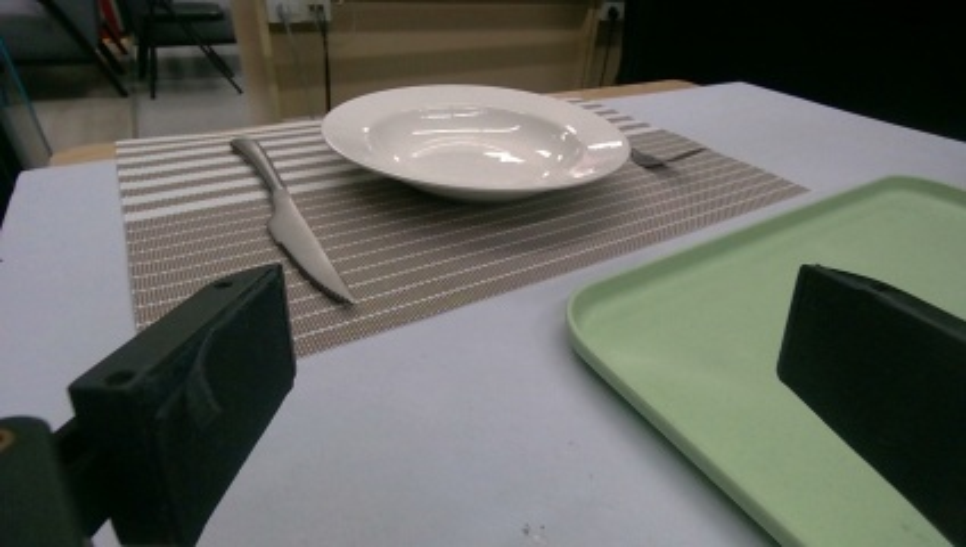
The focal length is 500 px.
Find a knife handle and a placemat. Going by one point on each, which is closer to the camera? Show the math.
Knife handle: pixel (247, 147), depth ≈ 36.2 cm
Placemat: pixel (431, 254), depth ≈ 27.5 cm
Compare the depths: 27.5 < 36.2
Closer to the camera: placemat
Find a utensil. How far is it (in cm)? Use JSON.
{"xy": [641, 158], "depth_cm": 41.7}
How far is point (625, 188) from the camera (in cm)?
36.8
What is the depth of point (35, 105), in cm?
244.5
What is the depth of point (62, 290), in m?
0.228
